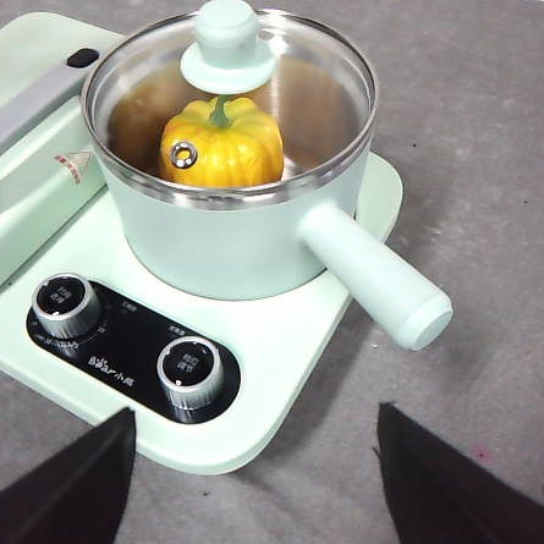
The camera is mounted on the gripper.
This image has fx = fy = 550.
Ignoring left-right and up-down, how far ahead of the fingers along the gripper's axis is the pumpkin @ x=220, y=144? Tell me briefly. The pumpkin @ x=220, y=144: 23.8 centimetres.
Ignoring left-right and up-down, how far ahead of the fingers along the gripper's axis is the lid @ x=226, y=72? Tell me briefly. The lid @ x=226, y=72: 18.9 centimetres.
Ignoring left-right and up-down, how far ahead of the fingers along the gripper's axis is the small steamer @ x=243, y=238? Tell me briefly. The small steamer @ x=243, y=238: 16.6 centimetres.
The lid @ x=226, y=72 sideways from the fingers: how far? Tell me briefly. 1.4 centimetres left to line up with the lid @ x=226, y=72.
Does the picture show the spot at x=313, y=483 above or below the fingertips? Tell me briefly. In the picture, the spot at x=313, y=483 is below the fingertips.
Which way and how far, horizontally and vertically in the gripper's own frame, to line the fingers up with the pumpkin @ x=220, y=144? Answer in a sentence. To line the gripper up with the pumpkin @ x=220, y=144 in its own frame, it should move 2.1 centimetres left and 3.4 centimetres up.
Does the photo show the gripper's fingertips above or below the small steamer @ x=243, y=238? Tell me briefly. The gripper's fingertips appear below the small steamer @ x=243, y=238 in the photo.
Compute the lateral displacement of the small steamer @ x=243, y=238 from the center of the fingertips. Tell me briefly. 0.6 centimetres left or so.
